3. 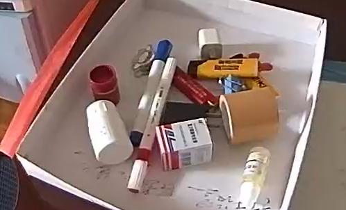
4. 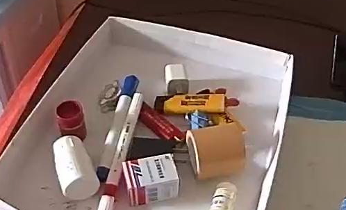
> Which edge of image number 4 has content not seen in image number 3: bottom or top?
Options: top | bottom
top
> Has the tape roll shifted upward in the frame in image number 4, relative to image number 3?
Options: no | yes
no
